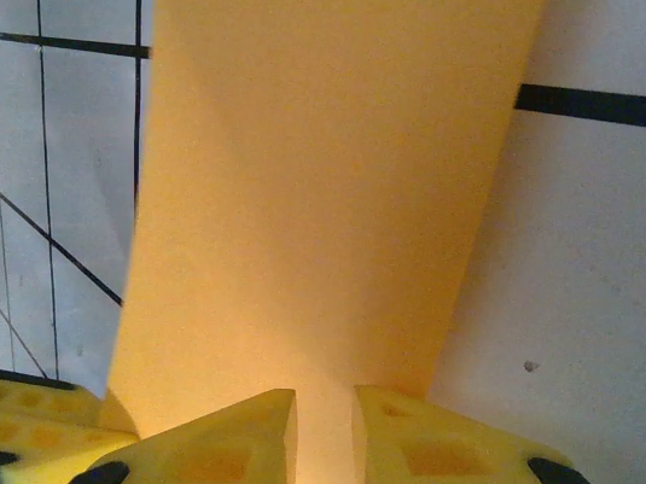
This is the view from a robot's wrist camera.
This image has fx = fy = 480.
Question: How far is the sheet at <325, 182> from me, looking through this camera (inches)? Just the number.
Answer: 3.8

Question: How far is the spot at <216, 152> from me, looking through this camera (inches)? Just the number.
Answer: 4.5

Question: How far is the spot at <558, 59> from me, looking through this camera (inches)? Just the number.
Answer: 2.8

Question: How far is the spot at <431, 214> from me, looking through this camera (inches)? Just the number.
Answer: 3.4

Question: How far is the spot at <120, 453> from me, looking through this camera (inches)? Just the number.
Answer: 2.6

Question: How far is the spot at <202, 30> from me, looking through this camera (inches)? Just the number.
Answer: 4.5

